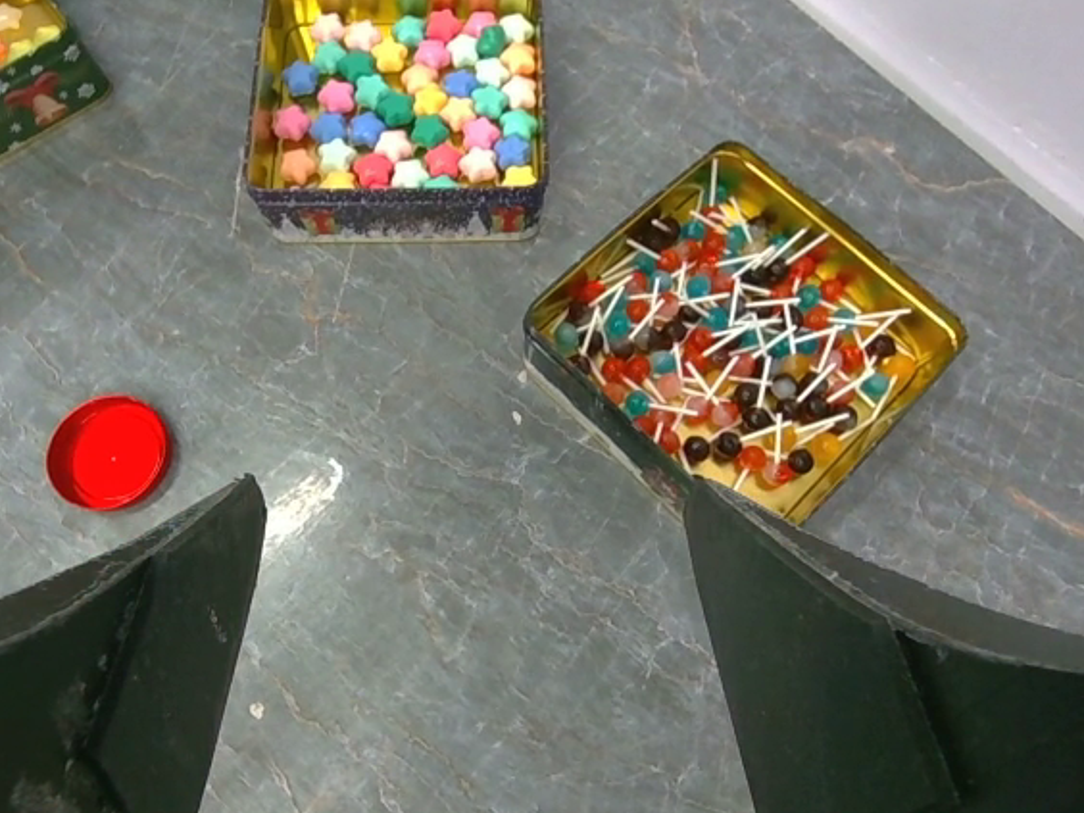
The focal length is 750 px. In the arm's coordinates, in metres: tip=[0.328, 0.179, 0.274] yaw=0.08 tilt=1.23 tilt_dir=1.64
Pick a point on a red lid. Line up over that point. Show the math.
Red lid: at (110, 452)
Spot straight below the gripper: (472, 616)
Gap right in the image ≈ -0.203 m
Gap up in the image ≈ 0.088 m
Image right, in the arm's axes = (cos(yaw), sin(yaw)) = (cos(0.08), sin(0.08)) = (0.997, 0.080)
Image up, in the arm's axes = (-sin(yaw), cos(yaw)) = (-0.080, 0.997)
Move = gap right * image right + gap up * image up = -0.203 * (0.997, 0.080) + 0.088 * (-0.080, 0.997) = (-0.209, 0.071) m
Target = tip + move = (0.328, 0.179) + (-0.209, 0.071) = (0.119, 0.250) m
Distance to move = sqrt((-0.209)^2 + 0.071^2) = 0.221 m
Lined up before moving (within 0.02 m)? 0.221 >= 0.02, so no
